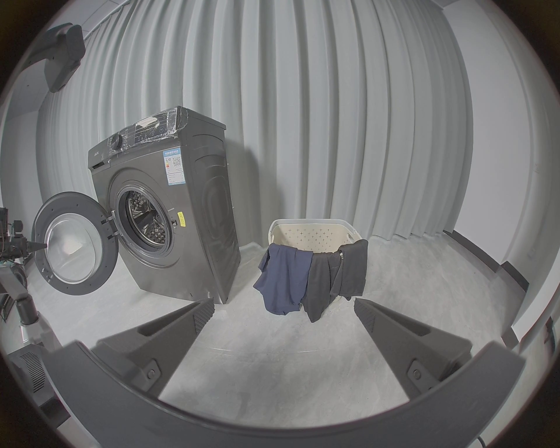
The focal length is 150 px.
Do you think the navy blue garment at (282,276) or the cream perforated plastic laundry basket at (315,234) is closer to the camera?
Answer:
The navy blue garment is closest.
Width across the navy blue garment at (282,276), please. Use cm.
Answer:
Approximately 18.7 centimetres.
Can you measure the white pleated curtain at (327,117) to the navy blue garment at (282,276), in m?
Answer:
Looks like 0.887 metres.
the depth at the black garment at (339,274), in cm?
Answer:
Roughly 54.5 centimetres from the viewpoint.
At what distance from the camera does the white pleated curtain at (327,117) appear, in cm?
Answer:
The camera is 75.4 centimetres from the white pleated curtain at (327,117).
